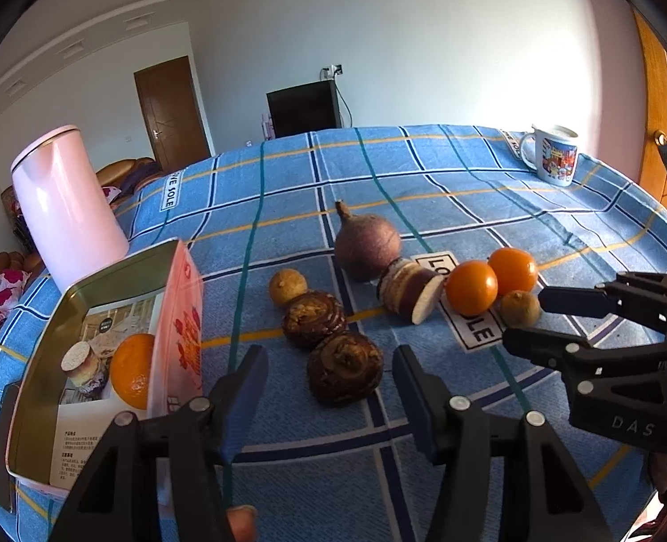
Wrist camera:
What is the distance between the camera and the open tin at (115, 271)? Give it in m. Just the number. 0.197
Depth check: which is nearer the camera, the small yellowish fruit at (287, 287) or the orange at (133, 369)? orange
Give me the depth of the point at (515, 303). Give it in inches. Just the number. 5.5
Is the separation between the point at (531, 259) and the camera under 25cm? Yep
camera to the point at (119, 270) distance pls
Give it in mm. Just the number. 197
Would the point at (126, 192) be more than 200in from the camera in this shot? Nope
